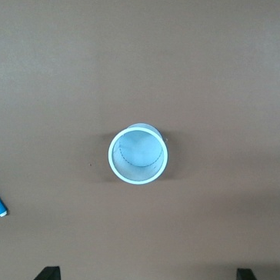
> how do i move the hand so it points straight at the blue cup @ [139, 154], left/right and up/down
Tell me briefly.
Just 0.045 meters left and 0.039 meters up.
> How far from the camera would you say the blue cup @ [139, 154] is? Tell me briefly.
About 0.552 meters from the camera.
